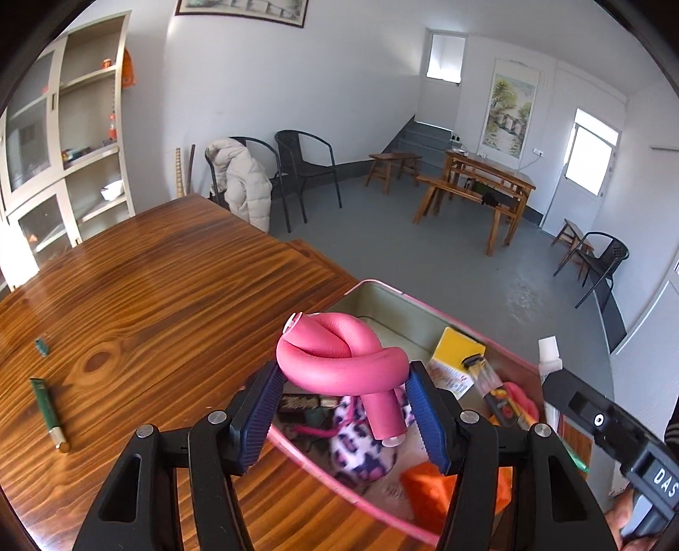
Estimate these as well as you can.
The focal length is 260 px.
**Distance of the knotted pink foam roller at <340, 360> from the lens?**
9.6 centimetres

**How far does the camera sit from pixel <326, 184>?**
304.7 centimetres

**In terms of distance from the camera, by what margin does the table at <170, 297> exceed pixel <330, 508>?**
15.5 centimetres

